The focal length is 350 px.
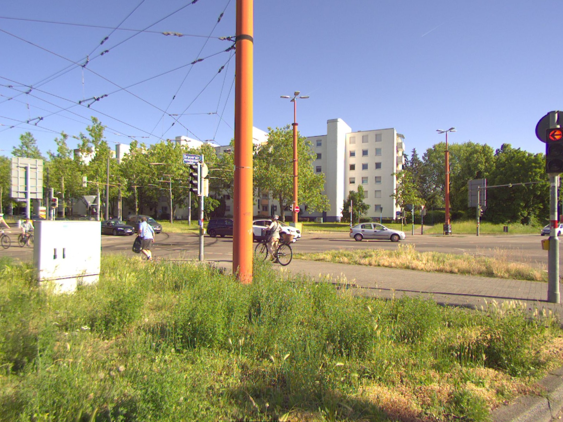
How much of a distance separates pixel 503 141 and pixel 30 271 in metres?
92.8

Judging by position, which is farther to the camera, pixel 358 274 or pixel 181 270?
pixel 358 274

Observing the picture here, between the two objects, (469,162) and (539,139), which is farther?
(469,162)

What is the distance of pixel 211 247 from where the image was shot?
1841 centimetres

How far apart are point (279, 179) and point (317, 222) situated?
37.3 feet

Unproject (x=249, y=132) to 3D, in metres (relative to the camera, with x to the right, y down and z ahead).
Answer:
(-0.72, -1.68, 7.67)

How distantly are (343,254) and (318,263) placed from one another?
1.90 metres

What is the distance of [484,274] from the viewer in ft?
31.7

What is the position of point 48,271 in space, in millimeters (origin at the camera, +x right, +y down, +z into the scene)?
(-4419, 1099, 6321)

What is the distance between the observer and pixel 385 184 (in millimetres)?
71204

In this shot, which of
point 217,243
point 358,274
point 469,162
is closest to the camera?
point 358,274

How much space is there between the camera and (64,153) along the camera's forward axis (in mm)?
48826

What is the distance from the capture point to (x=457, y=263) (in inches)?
427

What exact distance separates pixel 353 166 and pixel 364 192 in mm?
5833

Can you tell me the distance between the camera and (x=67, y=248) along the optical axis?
658cm

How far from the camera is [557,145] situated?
6.64 metres

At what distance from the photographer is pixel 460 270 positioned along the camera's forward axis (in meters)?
10.4

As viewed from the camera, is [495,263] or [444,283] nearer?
[444,283]

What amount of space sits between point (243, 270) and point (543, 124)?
6.64 m

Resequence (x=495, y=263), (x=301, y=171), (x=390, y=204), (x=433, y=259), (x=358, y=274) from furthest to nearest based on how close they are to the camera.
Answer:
(x=390, y=204), (x=301, y=171), (x=433, y=259), (x=495, y=263), (x=358, y=274)

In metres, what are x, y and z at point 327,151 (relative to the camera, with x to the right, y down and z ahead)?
(9.44, -11.76, 71.98)

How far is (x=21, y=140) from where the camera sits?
53.0m

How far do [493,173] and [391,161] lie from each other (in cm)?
1734
